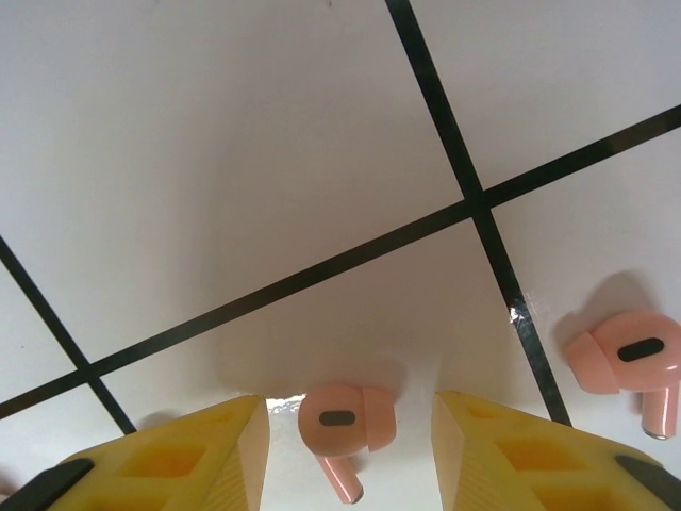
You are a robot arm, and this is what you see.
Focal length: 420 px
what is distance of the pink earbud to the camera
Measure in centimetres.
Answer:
Around 9 cm.
